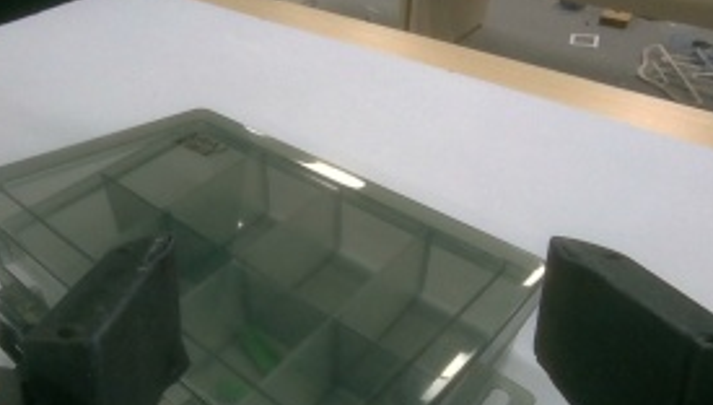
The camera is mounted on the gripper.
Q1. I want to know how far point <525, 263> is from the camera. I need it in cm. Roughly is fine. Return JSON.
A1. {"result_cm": 22}

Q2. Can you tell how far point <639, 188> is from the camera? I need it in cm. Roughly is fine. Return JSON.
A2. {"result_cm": 34}

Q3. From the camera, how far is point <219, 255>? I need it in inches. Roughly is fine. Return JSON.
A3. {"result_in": 9}

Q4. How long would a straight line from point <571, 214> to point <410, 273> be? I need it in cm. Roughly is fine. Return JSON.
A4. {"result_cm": 12}

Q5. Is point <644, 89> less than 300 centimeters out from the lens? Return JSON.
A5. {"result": true}

